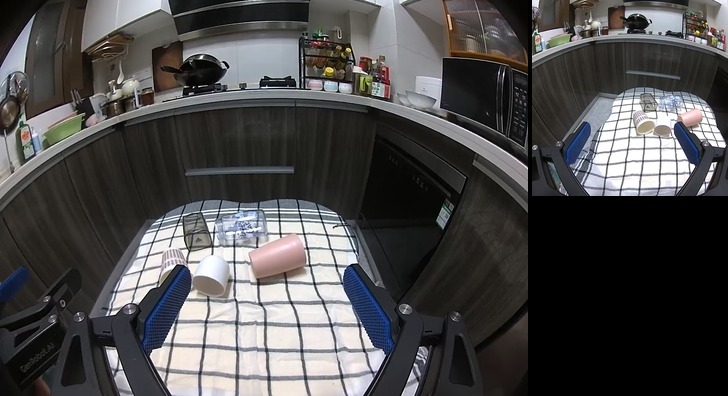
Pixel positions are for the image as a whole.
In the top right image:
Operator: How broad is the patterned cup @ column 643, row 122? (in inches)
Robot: Looks like 3in.
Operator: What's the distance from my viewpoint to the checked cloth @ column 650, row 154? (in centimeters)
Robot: Its depth is about 30cm.
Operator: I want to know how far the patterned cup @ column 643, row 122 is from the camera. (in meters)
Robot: Roughly 0.35m.
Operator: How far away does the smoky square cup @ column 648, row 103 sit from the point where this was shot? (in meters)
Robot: Maybe 0.54m.
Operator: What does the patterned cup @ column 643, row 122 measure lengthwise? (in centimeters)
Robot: 10cm or so.
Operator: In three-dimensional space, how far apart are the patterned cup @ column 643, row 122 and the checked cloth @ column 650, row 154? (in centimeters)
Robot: 12cm or so.
